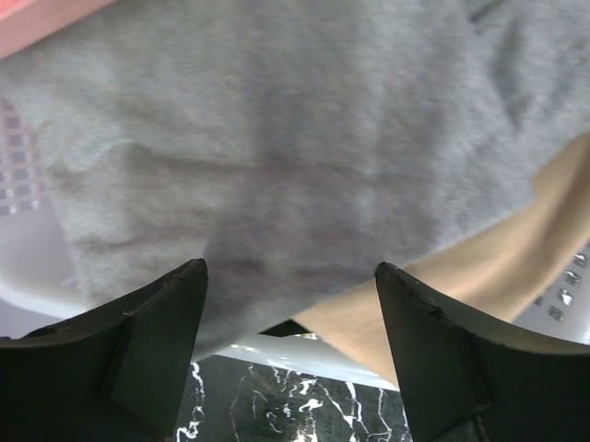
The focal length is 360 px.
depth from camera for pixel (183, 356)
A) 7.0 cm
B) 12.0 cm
B
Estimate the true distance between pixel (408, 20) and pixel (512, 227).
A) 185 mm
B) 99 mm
B
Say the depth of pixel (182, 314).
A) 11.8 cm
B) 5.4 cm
A
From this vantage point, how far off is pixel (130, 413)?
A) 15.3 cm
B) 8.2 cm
B
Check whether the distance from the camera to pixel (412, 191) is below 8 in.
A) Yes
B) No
A
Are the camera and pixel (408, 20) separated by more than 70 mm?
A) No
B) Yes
B
